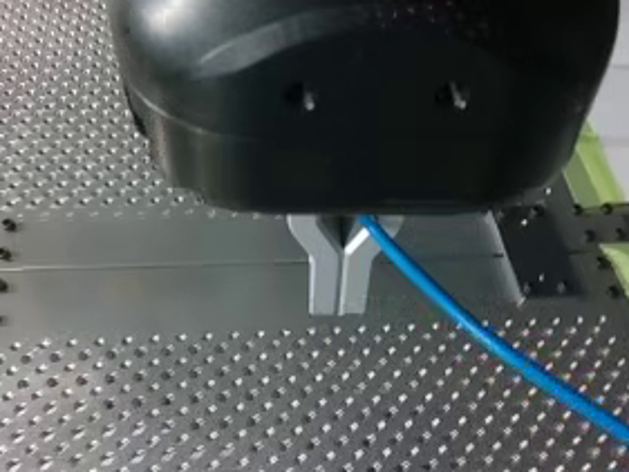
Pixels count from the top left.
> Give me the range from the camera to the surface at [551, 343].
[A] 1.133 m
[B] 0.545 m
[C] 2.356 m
B
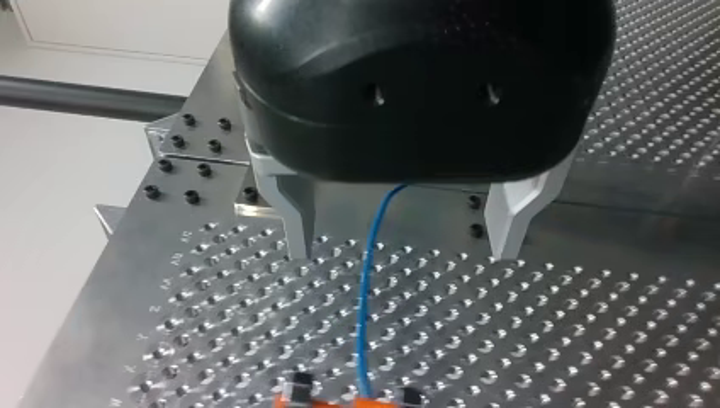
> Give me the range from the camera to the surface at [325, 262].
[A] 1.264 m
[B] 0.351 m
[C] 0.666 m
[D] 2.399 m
B
